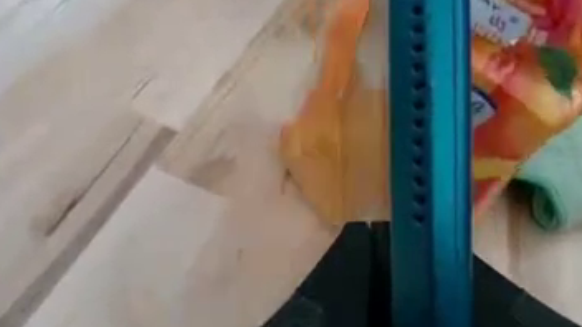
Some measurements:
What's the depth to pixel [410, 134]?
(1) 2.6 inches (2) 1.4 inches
(1) 2.6 inches
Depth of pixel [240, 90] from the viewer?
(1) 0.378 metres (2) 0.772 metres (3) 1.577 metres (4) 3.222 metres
(1) 0.378 metres
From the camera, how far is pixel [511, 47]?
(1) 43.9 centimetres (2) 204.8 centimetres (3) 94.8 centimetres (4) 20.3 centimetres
(4) 20.3 centimetres
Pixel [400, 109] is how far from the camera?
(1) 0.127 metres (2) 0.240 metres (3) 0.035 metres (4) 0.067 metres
(4) 0.067 metres
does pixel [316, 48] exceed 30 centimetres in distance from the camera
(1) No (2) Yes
(2) Yes
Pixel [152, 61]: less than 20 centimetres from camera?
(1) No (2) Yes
(1) No
